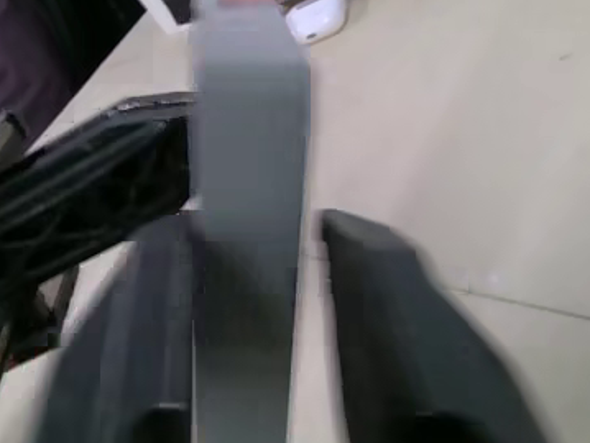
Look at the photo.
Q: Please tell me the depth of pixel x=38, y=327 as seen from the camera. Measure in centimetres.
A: About 15.5cm.
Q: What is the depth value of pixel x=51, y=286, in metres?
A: About 0.160m.
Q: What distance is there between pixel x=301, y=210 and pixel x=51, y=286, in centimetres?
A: About 9.7cm.
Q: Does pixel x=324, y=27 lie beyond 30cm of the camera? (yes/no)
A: Yes.
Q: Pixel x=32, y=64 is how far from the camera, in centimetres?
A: About 87.4cm.
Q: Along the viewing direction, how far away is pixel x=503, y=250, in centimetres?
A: About 30.4cm.
